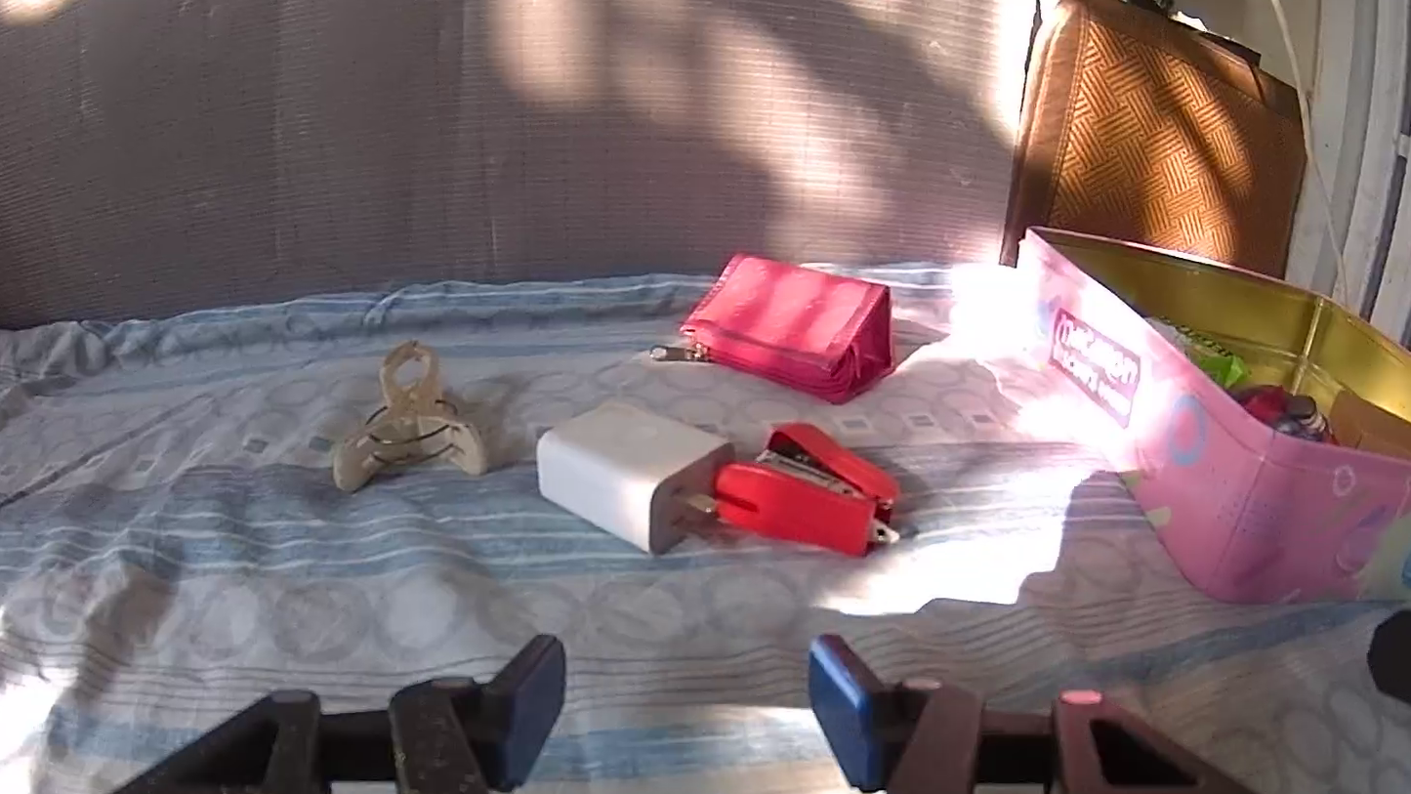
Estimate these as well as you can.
Hey, how wide's the red stapler at pixel (x=809, y=490)? Roughly is fine.
6 cm.
how long the red pouch at pixel (x=809, y=331) is? Roughly is fine.
10 cm.
which is nearer, the red pouch at pixel (x=809, y=331) or the white charger at pixel (x=626, y=468)
The white charger.
How far is the red stapler at pixel (x=809, y=490) from the white charger at pixel (x=626, y=468)? Roughly is fine.
6 cm.
Tell me the distance from the viewpoint to the red stapler at pixel (x=809, y=490). Roughly is fine.
23 cm.
